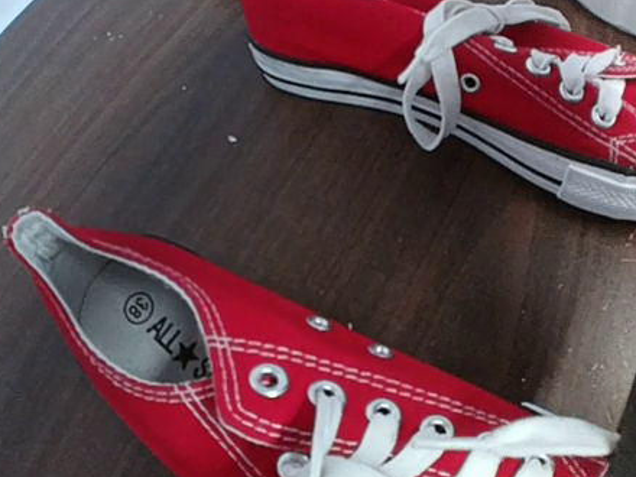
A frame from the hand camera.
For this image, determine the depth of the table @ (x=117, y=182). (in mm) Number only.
238
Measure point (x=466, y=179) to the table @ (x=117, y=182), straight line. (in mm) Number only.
172
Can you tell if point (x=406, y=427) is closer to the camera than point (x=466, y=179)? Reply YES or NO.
YES
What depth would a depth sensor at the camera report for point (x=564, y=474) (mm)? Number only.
113
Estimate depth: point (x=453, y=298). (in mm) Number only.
187
